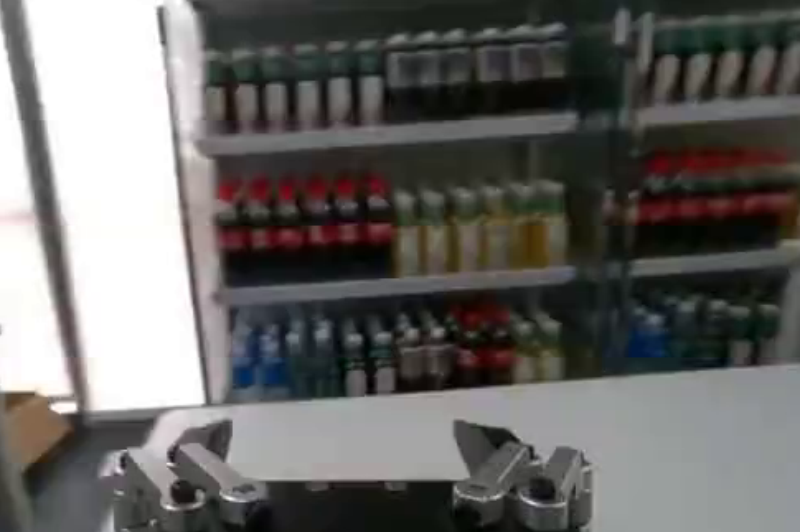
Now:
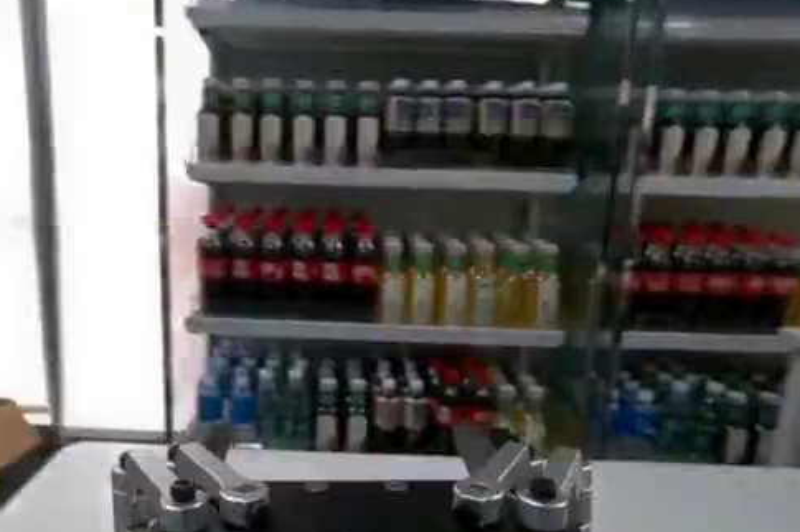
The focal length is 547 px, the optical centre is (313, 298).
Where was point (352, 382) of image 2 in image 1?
[376, 337]
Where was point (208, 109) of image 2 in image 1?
[212, 83]
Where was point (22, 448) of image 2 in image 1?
[56, 436]
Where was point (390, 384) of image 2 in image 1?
[412, 335]
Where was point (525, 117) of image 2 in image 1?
[523, 61]
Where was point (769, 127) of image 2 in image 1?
[758, 49]
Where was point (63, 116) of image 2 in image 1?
[52, 103]
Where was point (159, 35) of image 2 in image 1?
[160, 6]
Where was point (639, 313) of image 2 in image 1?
[646, 242]
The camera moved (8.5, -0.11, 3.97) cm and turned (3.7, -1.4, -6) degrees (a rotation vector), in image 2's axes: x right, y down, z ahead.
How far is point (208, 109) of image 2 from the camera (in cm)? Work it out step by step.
Match in image 1: (212, 83)
Lens distortion: small
Without the rotation = (212, 83) rotated by (-3.7, 1.4, 6) degrees = (248, 115)
Disparity in x = 248 - 208 = 40 px
Pixels from centre = 248 - 313 = -65 px
Depth = (focal length · move right - pixels from centre · move ahead) / disparity = (547 · 8.5 - (-65) · 3.97) / 40 = (4649.5 - (-258.05)) / 40 = 4907.55 / 40 = 122.7 cm
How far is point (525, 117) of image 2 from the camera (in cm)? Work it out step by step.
Match in image 1: (523, 61)
Lens distortion: small
Without the rotation = (523, 61) rotated by (-3.7, 1.4, 6) degrees = (555, 123)
Disparity in x = 555 - 525 = 30 px
Pixels from centre = 555 - 313 = 242 px
Depth = (focal length · move right - pixels from centre · move ahead) / disparity = (547 · 8.5 - 242 · 3.97) / 30 = (4649.5 - 960.74) / 30 = 3688.76 / 30 = 123.0 cm
